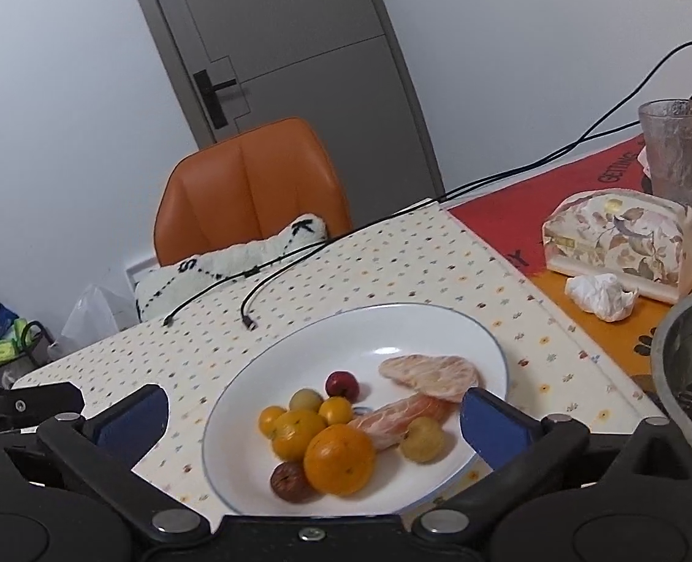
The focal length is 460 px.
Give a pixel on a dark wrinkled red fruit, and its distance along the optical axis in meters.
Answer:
(289,480), 0.251 meters

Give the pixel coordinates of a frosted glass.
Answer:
[676,151]

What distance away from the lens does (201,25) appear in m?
1.457

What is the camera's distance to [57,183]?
1.540 meters

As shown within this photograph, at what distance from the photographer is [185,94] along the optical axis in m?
1.544

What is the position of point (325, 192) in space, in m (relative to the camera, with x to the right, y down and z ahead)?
(-0.039, -0.171, 0.872)

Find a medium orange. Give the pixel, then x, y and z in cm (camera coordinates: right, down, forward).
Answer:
[298, 434], at (-2.8, 9.4, 26.9)

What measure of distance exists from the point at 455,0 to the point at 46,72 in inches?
58.73

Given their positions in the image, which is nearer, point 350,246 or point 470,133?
point 350,246

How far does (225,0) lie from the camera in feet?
4.723

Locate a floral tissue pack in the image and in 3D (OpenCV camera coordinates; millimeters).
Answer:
[627,236], at (219, -34, 307)

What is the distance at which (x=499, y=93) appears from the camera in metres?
1.150

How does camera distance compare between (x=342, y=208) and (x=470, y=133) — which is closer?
(x=342, y=208)

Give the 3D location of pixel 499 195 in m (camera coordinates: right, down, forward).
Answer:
(0.207, -0.114, 0.584)

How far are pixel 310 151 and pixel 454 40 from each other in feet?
2.326

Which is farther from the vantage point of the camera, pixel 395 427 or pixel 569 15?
pixel 569 15

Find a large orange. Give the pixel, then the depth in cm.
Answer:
(339, 460), 24.1 cm

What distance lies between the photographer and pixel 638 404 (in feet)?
0.751

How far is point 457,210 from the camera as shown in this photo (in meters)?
0.587

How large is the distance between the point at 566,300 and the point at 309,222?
23.65 inches

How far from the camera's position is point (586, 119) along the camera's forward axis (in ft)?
2.783

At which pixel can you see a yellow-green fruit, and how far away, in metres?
(304, 399), 0.312 metres

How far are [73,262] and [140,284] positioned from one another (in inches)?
37.89
